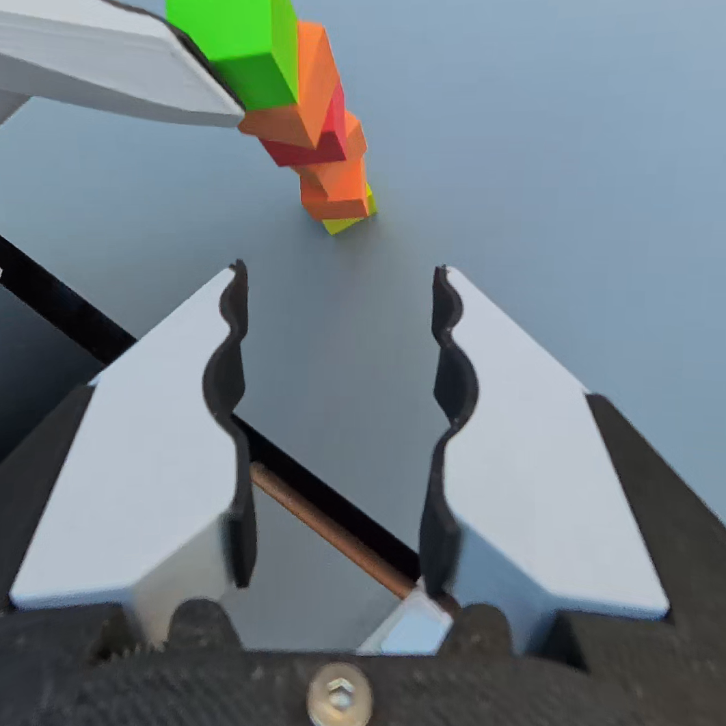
Between pixel (184,545) and pixel (452,113), which is further from where the shot was taken?
A: pixel (184,545)
B: pixel (452,113)
B
Between pixel (165,364) and pixel (718,315), which is further from where the shot was taken?
A: pixel (165,364)
B: pixel (718,315)
B
Between pixel (8,387) and pixel (171,499), which is further from where the shot was taken?
A: pixel (171,499)
B: pixel (8,387)
B
i need the depth for pixel (303,406)
A: 26.5 cm
B: 3.0 cm
C: 6.3 cm
D: 12.9 cm
A
